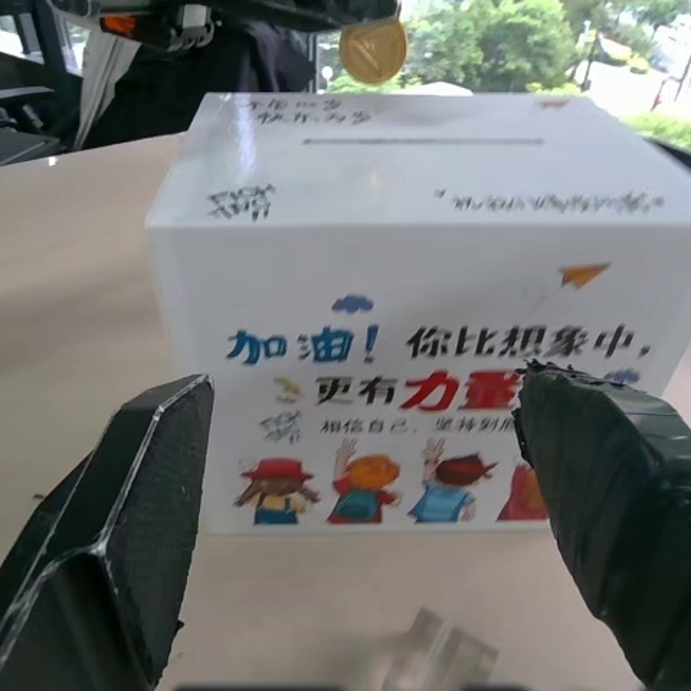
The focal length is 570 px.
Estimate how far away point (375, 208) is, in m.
0.160
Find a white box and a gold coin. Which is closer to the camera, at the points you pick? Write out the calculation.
White box: at (444, 272), depth: about 16.1 cm
Gold coin: at (373, 49), depth: about 22.3 cm
Compare the depths: 16.1 < 22.3
Closer to the camera: white box
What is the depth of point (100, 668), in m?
0.064
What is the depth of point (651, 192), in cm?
16.3
